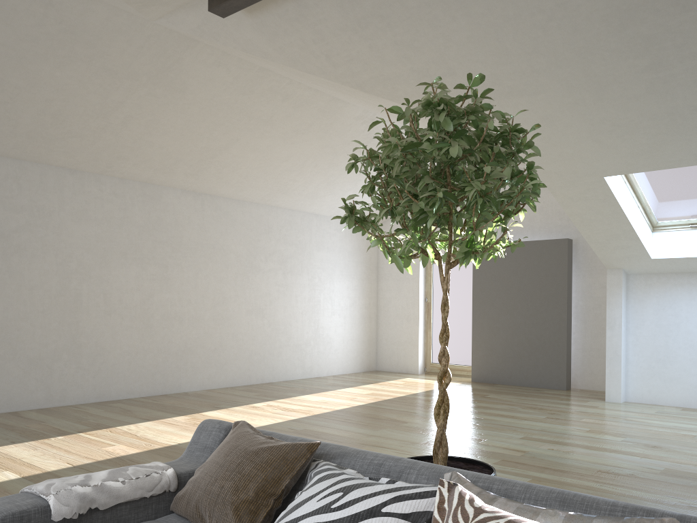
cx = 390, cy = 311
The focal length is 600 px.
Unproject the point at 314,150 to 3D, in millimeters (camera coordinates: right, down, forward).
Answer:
(-1037, -2196, 8219)

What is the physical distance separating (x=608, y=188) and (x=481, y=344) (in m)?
4.15

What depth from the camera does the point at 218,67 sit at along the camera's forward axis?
6146 mm

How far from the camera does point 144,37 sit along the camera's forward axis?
18.0 ft

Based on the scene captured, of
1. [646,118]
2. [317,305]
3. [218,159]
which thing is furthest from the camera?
[317,305]

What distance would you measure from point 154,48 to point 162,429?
3582 millimetres

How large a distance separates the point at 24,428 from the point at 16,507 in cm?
453

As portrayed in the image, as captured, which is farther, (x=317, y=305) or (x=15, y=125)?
(x=317, y=305)

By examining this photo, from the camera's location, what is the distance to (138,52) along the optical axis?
18.5 feet

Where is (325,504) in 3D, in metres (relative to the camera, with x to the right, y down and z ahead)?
(-0.18, 0.55, 1.72)

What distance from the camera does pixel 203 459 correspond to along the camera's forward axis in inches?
94.2

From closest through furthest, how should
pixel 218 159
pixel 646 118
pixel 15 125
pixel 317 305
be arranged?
pixel 646 118 → pixel 15 125 → pixel 218 159 → pixel 317 305

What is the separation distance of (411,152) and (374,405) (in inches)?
221

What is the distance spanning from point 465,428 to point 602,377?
12.4ft

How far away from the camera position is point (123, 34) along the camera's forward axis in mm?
5391

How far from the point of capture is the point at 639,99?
15.8ft

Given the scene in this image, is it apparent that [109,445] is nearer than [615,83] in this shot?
No

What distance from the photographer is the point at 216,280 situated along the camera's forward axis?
28.4 ft

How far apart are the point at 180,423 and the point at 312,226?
490 cm

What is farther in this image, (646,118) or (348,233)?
(348,233)

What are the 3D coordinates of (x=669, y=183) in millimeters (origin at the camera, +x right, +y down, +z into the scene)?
(2968, -1362, 6425)

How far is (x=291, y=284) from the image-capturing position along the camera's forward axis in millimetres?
9814

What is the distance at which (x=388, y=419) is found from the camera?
638 cm
